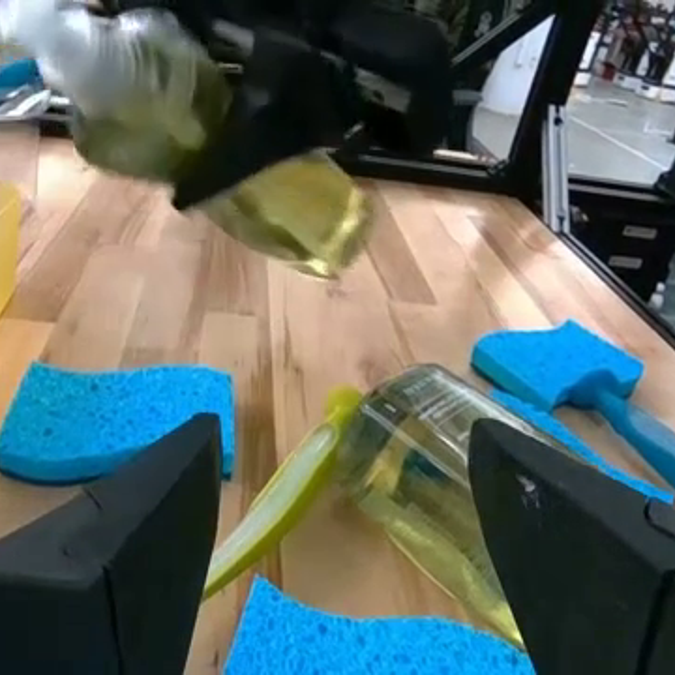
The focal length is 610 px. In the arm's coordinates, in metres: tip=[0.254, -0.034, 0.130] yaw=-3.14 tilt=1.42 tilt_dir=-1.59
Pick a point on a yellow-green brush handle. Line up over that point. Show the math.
Yellow-green brush handle: pixel (282, 492)
Where the gripper would land: below the picture
Error right in the picture ≈ -0.001 m
Error up in the picture ≈ 0.129 m
Picture right, in the arm's axes = (cos(yaw), sin(yaw)) = (cos(-3.14), sin(-3.14)) = (-1.000, -0.002)
Picture up, in the arm's axes = (-sin(yaw), cos(yaw)) = (0.002, -1.000)
Move = error right × picture right + error up × picture up = -0.001 × (-1.000, -0.002) + 0.129 × (0.002, -1.000) = (0.001, -0.129) m
Target = tip + move = (0.254, -0.034) + (0.001, -0.129) = (0.255, -0.163) m
Distance to move = √(0.001² + (-0.129)²) = 0.129 m
Already lined up (within 0.02 m)? 0.129 ≥ 0.02, so no
